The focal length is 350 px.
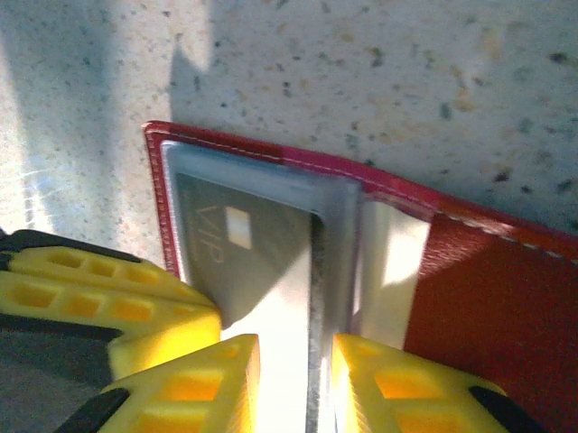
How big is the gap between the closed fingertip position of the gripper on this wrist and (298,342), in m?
0.004

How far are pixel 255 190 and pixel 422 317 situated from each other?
47 mm

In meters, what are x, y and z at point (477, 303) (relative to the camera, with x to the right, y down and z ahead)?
(0.035, 0.016, 0.066)

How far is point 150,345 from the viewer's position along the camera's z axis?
0.089 m

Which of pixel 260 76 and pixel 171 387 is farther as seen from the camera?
pixel 260 76

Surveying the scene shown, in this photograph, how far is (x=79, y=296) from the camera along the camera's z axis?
95 millimetres

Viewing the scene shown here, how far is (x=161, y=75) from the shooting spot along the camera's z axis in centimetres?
11.6

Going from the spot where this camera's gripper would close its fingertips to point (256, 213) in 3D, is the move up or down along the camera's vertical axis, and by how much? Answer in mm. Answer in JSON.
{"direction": "up", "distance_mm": 36}

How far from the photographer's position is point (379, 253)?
0.249 feet

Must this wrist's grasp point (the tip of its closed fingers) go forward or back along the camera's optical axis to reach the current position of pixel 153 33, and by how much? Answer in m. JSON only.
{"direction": "forward", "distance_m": 0.019}

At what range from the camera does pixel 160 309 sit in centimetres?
10.2

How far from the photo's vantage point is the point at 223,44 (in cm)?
9.4

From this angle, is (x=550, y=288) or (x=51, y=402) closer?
(x=550, y=288)

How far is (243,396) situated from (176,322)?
0.134 feet

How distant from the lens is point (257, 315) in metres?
0.104

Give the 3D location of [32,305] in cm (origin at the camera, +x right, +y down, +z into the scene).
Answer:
(-6.5, 2.1, 8.8)

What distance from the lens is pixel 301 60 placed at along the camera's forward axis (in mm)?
81

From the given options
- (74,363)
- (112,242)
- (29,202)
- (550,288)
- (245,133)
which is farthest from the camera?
(29,202)

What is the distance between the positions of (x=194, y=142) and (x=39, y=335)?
2.54 inches

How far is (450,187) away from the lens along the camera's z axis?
0.069 m

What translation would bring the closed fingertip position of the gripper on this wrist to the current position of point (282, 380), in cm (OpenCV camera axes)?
(-0.4, 1.5, 1.5)

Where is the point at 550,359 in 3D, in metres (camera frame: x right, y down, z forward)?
(0.045, 0.024, 0.060)

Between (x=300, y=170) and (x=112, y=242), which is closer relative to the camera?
(x=300, y=170)

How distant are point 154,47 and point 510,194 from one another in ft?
0.361

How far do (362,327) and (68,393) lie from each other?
0.071 m

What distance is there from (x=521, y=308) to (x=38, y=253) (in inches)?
4.97

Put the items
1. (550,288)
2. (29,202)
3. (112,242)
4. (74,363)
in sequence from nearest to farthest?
(550,288)
(74,363)
(112,242)
(29,202)
